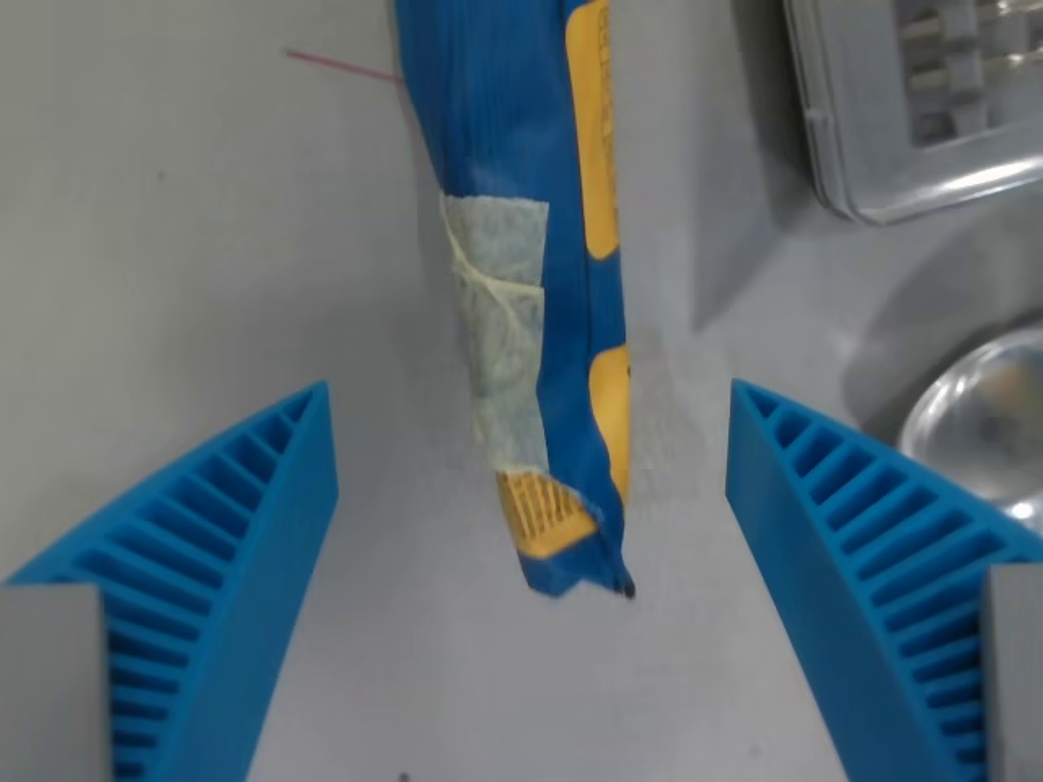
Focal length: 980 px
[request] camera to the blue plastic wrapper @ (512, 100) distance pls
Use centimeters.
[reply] Around 17.2 cm
